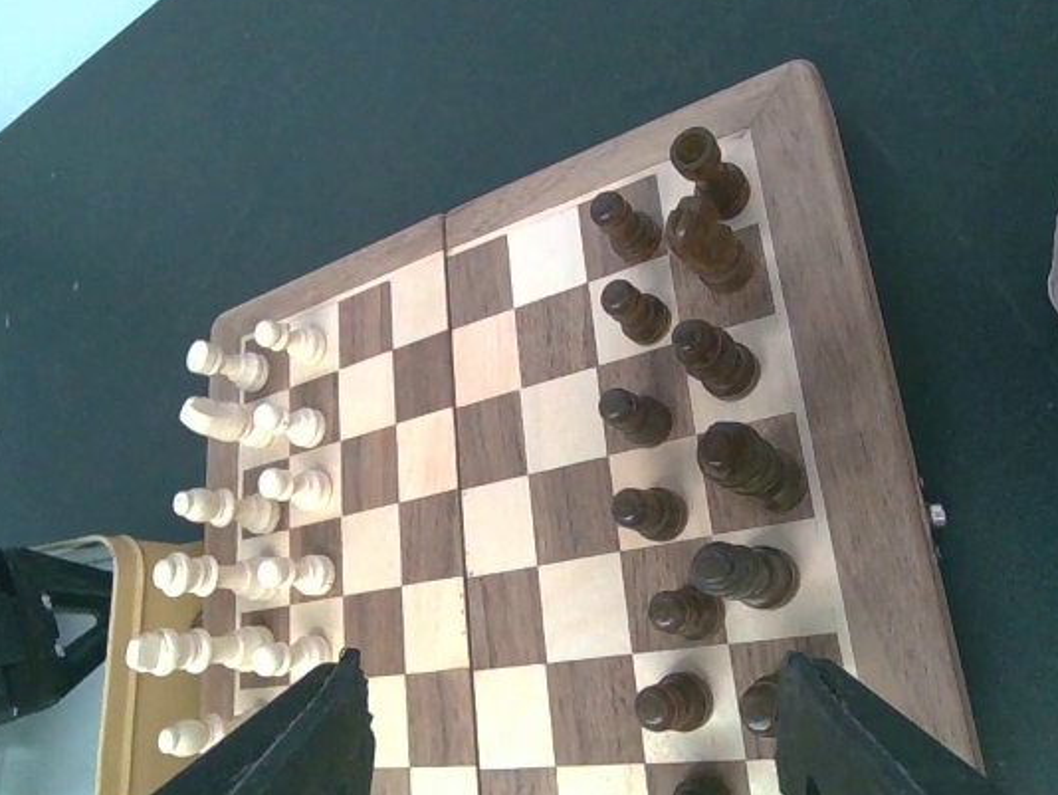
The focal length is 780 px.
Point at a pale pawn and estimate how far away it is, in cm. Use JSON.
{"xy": [209, 359], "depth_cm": 31.9}
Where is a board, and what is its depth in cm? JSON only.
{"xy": [490, 593], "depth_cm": 25.9}
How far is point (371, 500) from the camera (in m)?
0.295
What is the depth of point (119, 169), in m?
0.503
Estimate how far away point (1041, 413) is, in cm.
21.0
